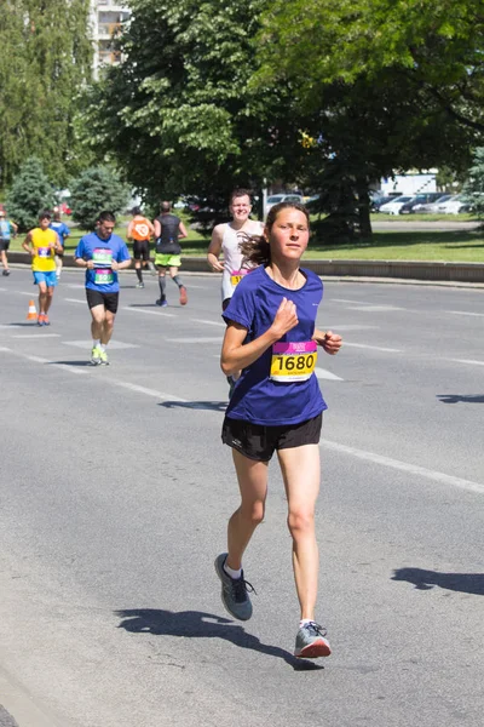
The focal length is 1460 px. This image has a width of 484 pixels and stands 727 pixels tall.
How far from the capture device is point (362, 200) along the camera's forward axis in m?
50.5

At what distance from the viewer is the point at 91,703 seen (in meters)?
5.11

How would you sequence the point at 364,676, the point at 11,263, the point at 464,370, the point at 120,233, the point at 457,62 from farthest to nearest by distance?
the point at 120,233
the point at 11,263
the point at 457,62
the point at 464,370
the point at 364,676

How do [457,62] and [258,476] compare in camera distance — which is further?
[457,62]

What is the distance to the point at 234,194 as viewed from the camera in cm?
1137

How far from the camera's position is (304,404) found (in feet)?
18.6

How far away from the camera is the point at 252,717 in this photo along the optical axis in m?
4.93

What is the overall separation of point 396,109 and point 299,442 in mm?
46990

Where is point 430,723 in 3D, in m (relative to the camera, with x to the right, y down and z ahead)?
(0.62, 1.18, 4.80)

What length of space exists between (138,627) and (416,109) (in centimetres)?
4718

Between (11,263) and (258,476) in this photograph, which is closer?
(258,476)

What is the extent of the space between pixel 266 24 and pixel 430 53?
500 centimetres

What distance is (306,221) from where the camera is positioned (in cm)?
562

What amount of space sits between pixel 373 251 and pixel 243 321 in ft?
119

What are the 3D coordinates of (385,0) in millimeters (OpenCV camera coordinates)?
(4045, -10223, 41188)

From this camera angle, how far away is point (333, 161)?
164 ft

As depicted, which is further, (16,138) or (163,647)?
(16,138)

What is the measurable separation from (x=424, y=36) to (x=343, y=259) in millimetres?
9262

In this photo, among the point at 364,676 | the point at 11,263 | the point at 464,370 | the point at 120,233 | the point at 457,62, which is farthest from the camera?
the point at 120,233

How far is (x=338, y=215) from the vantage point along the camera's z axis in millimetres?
49625

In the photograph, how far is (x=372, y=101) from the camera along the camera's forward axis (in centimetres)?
5006

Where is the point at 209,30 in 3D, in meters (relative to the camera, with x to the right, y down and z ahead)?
(-1.09, -11.29, 49.62)

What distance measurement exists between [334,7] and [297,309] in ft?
124
